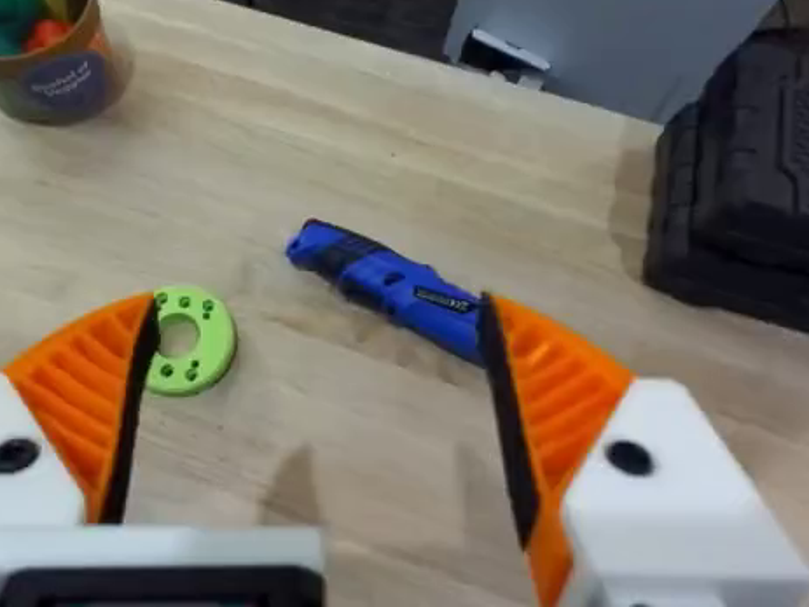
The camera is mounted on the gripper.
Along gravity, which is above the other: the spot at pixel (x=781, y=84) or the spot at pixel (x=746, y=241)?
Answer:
spot at pixel (x=781, y=84)
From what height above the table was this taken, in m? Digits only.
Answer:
0.503
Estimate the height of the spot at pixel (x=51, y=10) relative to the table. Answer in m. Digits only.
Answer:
0.062
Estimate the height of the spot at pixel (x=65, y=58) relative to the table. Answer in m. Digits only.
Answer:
0.080
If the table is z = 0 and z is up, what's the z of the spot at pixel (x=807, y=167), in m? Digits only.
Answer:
0.124
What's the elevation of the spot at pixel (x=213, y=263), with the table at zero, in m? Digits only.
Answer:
0.000
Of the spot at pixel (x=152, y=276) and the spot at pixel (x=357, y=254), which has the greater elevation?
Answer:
spot at pixel (x=357, y=254)
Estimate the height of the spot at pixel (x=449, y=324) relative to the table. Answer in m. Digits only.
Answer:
0.042
